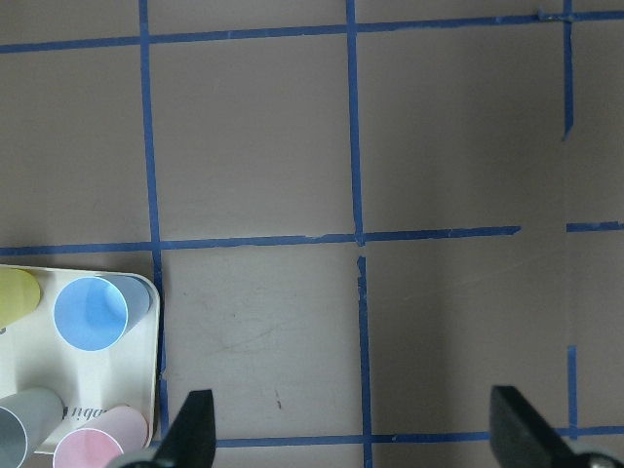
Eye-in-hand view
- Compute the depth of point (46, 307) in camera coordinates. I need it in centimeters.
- 53.5 cm, roughly.
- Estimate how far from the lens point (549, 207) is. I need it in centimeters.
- The depth is 51.8 cm.
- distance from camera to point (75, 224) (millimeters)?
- Around 532 mm.
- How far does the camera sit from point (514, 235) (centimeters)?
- About 52.0 cm.
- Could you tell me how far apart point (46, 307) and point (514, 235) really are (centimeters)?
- I'd say 55.5 cm.
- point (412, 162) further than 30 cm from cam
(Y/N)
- Y
